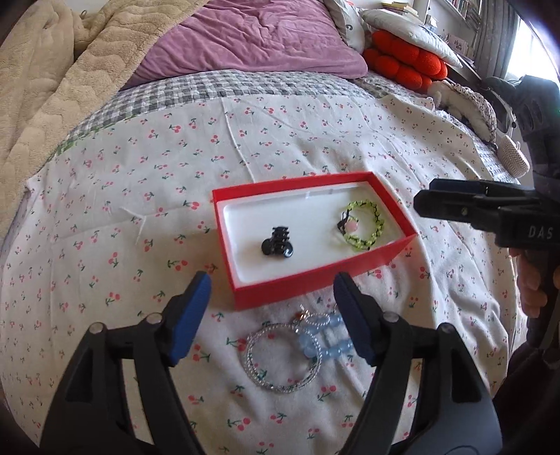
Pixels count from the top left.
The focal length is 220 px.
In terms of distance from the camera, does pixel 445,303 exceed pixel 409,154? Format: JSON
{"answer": false}

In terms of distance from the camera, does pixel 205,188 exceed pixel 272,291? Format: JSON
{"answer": true}

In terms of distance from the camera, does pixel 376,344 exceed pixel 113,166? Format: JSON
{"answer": false}

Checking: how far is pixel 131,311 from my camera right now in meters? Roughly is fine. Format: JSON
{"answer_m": 0.15}

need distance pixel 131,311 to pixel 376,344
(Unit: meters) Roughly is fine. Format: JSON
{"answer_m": 0.19}

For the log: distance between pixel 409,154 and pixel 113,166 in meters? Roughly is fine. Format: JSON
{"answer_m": 0.52}

